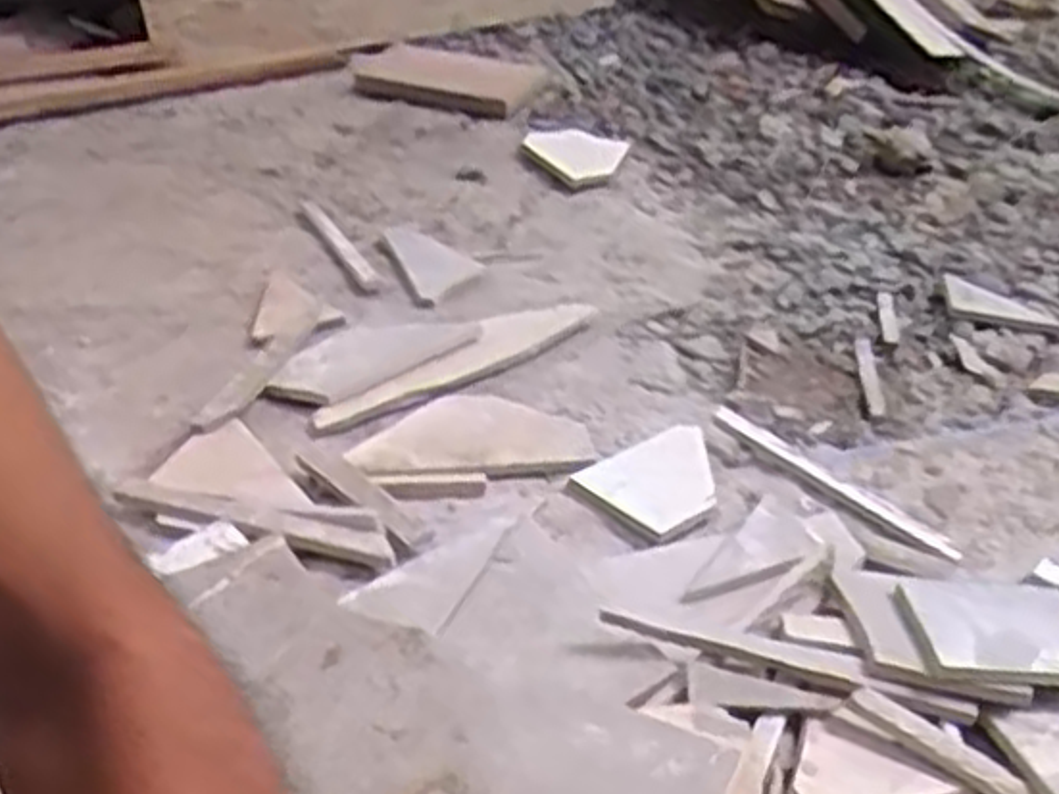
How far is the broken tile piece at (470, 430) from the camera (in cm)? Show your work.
Endpoints: (345, 452), (597, 455)
Actual size ≈ 17.7 cm
Size in the image = √((597 − 345)² + (455 − 452)²) = 252 px
Focal length ≈ 1220 px
Distance from the camera = focal length × actual size / size in the image = 1220 × 17.7 / 252 = 85.7 cm
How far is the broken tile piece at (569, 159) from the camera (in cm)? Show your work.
Endpoints: (521, 143), (620, 166)
Actual size ≈ 10.4 cm
Size in the image = √((620 − 521)² + (166 − 143)²) = 102 px
Distance from the camera = focal length × actual size / size in the image = 1220 × 10.4 / 102 = 124.4 cm
